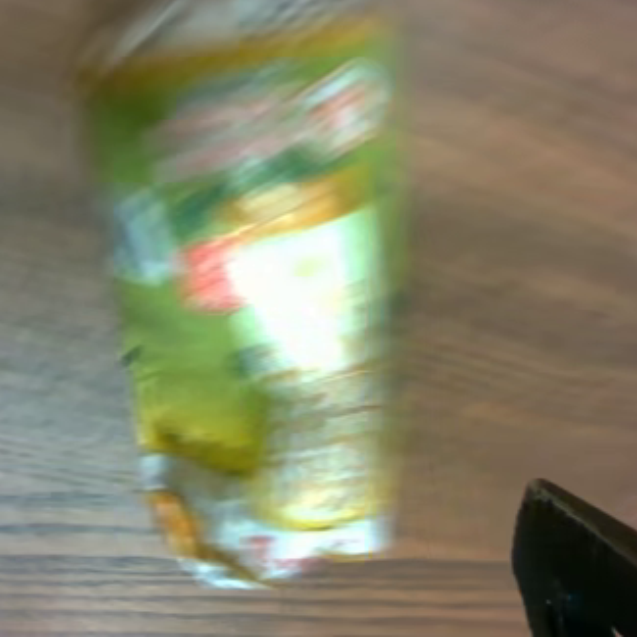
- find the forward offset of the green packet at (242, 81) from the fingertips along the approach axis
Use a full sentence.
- Depth-wise, along the approach, the green packet at (242, 81) lies in front of the fingers by 3.5 inches.
